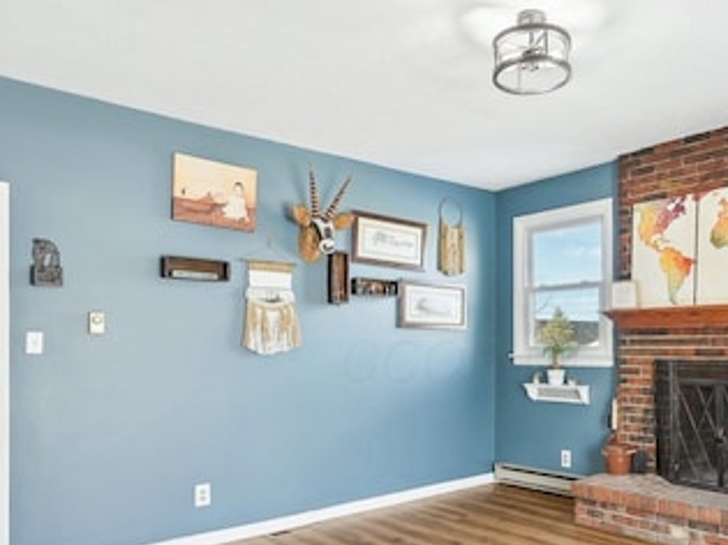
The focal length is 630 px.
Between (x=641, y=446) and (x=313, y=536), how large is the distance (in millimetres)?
2304

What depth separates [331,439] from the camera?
4.43m

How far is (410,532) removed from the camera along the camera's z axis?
3.87 metres

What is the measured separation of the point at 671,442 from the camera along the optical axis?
149 inches

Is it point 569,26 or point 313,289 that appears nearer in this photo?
point 569,26

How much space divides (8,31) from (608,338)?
3.84 meters

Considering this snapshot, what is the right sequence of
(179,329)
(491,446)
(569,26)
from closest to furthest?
(569,26)
(179,329)
(491,446)

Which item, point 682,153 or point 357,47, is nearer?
point 357,47

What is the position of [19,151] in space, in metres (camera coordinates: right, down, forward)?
(-1.67, -0.57, 3.70)

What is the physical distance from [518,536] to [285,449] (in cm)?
163

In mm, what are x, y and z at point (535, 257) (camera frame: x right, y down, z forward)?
(1453, -123, 5211)

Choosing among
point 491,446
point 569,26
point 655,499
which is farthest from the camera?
point 491,446

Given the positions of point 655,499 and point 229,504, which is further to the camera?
point 229,504

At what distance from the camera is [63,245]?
373 cm

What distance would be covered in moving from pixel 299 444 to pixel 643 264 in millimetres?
2663

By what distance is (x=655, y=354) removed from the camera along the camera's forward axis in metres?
4.08

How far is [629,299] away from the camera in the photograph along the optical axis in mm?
4059

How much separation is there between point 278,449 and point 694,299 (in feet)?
9.49

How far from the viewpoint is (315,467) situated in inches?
171

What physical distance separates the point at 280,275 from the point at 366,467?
1495mm

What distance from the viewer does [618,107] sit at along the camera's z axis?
3.60 metres

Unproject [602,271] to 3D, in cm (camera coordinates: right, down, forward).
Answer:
(181, -1, 459)

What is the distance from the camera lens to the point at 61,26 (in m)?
3.16
